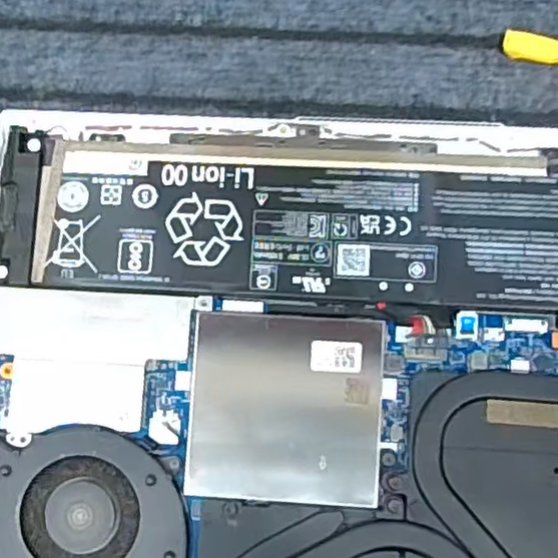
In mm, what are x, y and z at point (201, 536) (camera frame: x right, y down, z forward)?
(-31, 104, 238)

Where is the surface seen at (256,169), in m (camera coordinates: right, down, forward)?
(-0.010, -0.044, 0.279)

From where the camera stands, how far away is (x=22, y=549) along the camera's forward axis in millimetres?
238

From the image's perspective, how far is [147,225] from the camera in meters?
0.273

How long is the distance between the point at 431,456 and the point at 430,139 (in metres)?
0.137

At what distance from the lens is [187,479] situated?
244 mm

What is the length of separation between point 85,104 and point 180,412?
153mm

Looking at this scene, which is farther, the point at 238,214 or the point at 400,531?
the point at 238,214

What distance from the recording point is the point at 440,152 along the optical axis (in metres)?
0.288

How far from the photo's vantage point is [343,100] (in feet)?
1.013

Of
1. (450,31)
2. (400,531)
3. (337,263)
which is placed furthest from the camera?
(450,31)

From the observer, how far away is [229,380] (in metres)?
0.254

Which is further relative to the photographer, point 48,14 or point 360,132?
point 48,14

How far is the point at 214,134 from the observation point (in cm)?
29.2

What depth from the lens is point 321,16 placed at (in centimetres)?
31.8

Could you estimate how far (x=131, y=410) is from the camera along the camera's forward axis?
25.2 centimetres

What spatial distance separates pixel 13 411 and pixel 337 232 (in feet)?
0.509

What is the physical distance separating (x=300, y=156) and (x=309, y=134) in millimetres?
14

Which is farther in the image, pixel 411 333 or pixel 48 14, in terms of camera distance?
pixel 48 14

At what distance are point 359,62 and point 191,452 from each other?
194mm

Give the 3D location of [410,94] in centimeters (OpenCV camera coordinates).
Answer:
(5.9, -8.1, 30.8)

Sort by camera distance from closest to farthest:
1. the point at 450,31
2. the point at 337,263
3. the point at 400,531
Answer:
the point at 400,531 → the point at 337,263 → the point at 450,31
